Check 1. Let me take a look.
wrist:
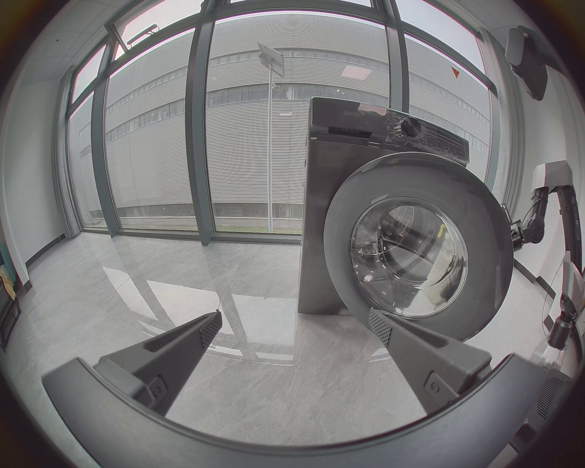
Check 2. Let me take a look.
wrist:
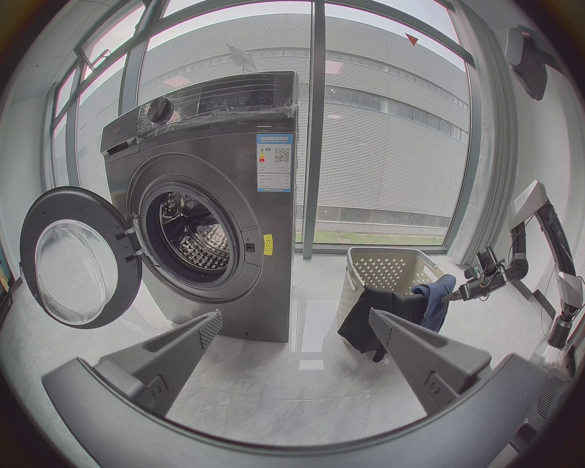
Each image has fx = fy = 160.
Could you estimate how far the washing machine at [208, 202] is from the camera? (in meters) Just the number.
0.324
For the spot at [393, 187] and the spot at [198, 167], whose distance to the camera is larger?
spot at [393, 187]
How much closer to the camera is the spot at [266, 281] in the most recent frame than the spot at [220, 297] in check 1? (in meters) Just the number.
0.368
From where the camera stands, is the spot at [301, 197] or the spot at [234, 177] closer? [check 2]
spot at [234, 177]
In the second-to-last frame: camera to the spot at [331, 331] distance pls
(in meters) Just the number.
0.623
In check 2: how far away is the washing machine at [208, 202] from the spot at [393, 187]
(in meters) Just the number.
1.234
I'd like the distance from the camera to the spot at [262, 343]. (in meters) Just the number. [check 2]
0.569
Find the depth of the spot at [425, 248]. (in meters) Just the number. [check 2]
1.231
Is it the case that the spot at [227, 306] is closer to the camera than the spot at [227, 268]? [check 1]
Yes
